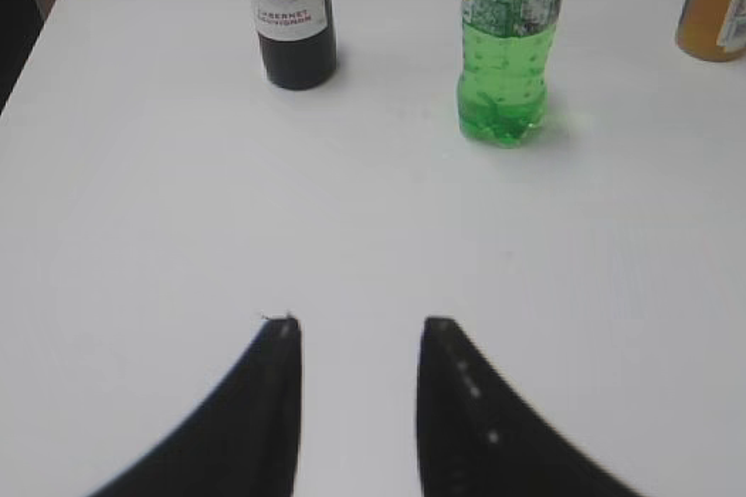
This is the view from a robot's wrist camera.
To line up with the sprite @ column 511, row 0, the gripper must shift right.
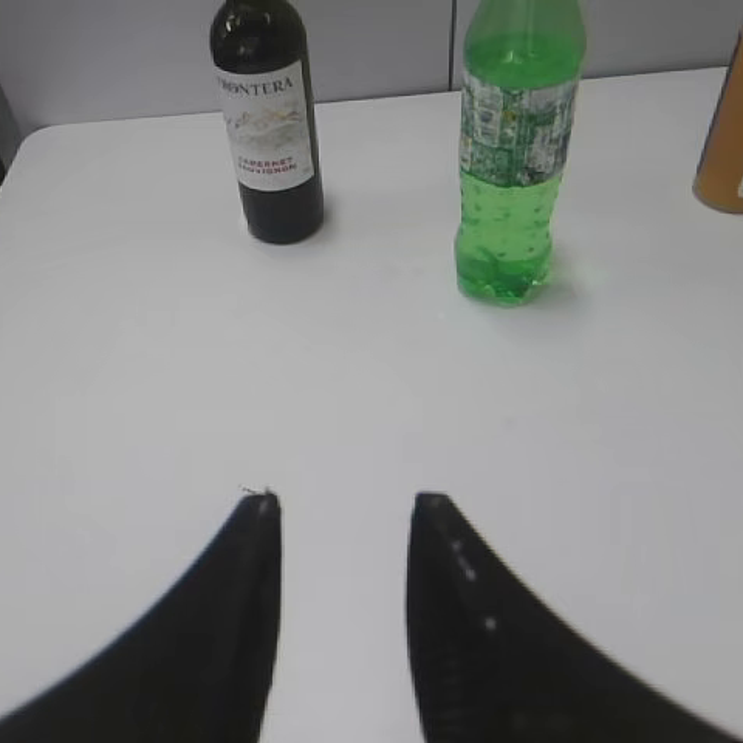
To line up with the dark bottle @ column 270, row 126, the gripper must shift left.
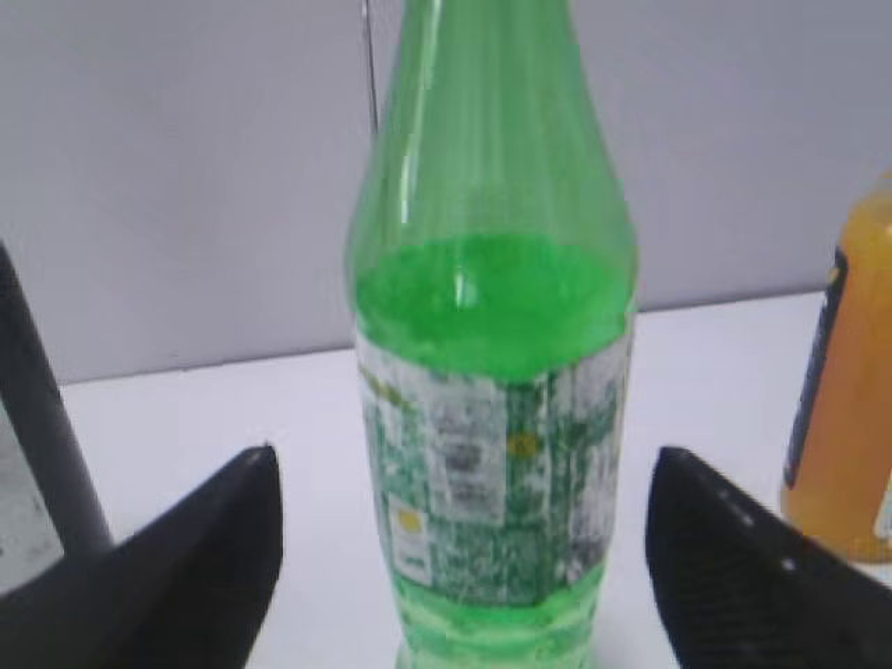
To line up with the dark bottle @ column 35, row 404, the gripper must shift left.
